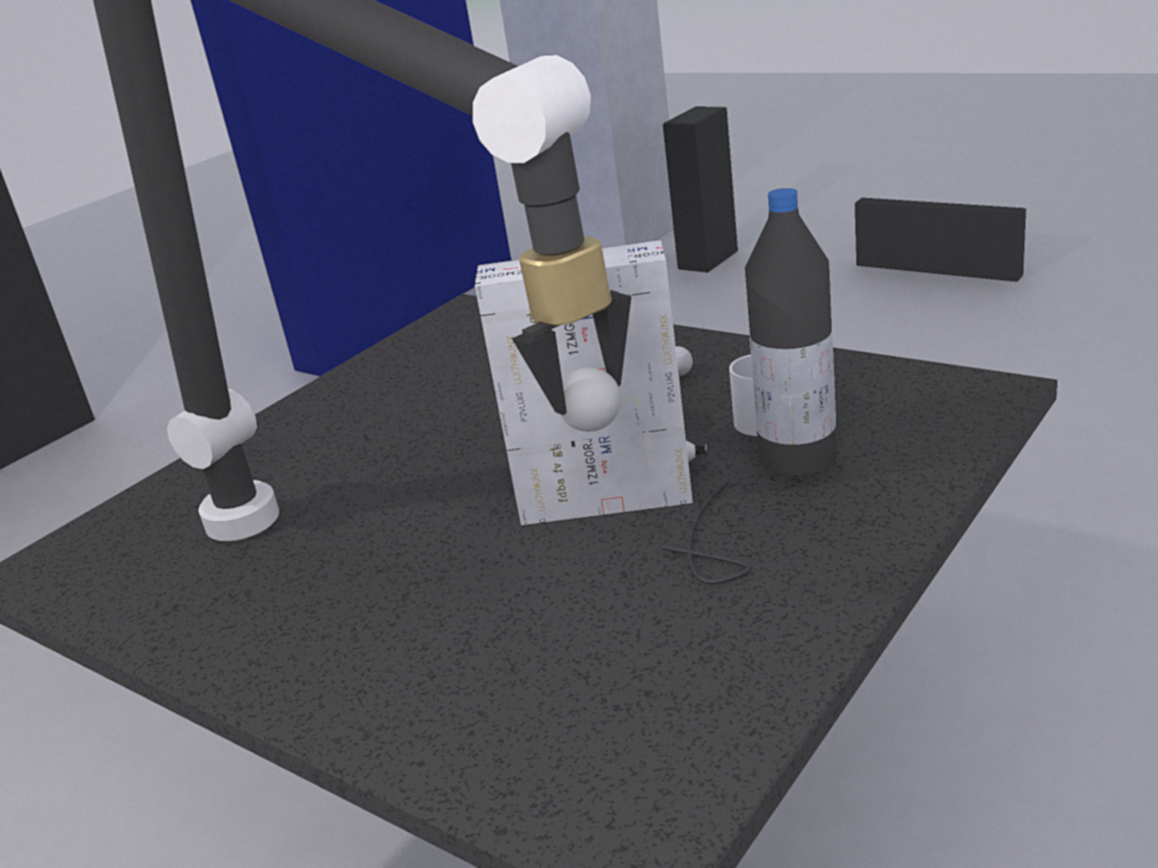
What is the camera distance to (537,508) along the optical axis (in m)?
1.276

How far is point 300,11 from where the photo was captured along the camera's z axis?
0.946 meters

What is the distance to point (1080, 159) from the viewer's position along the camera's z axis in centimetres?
407.3

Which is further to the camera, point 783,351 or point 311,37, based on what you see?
point 783,351

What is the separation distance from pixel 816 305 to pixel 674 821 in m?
0.564

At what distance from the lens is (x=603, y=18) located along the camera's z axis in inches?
137.49

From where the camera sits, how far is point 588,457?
124.7 cm

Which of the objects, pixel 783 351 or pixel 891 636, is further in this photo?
pixel 783 351

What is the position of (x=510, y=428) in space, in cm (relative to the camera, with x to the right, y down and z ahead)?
(-7.2, -0.6, 122.9)

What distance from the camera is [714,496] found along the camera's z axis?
1.281m

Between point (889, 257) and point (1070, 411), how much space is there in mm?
979

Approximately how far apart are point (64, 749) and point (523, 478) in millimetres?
1252

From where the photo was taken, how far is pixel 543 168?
2.984 feet

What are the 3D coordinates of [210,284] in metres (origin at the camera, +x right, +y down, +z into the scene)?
(-1.324, -0.536, 4.192)

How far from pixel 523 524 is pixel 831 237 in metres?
2.701

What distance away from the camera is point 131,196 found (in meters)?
5.534

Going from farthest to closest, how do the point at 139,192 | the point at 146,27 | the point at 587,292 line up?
1. the point at 139,192
2. the point at 146,27
3. the point at 587,292
